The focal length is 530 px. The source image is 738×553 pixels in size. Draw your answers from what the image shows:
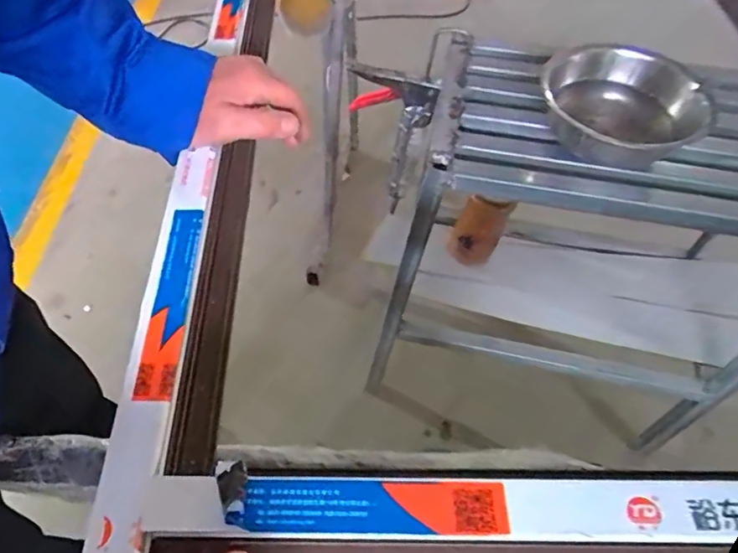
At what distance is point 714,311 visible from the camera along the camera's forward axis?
1079 mm

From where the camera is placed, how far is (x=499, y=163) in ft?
2.347

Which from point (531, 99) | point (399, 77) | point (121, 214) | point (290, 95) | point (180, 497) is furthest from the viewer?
point (121, 214)

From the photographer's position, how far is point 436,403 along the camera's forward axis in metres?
1.207

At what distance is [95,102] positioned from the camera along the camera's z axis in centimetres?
39.8

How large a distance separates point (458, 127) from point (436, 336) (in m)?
0.424

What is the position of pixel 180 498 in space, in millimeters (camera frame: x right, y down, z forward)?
(-104, 123, 288)

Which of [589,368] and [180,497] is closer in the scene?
[180,497]

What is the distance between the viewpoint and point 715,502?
11.99 inches

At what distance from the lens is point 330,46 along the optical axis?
1.054 m

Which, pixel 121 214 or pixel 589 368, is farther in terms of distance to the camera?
pixel 121 214

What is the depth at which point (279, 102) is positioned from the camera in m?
0.432

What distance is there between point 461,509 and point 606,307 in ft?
3.015

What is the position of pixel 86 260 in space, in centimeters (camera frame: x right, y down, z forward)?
(-82.5, -4.5, 150.1)

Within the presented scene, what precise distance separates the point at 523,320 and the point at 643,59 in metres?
0.525

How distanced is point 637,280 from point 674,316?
95 mm

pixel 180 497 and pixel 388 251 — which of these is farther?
pixel 388 251

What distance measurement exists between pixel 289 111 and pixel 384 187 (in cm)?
73.6

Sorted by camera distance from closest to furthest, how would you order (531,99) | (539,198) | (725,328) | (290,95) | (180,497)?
(180,497) < (290,95) < (539,198) < (531,99) < (725,328)

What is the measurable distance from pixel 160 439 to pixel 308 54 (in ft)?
3.207

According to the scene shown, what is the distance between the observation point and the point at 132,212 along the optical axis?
1.545m

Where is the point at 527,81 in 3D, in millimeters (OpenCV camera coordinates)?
(227, -280, 786)

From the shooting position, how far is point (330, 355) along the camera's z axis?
1553 mm
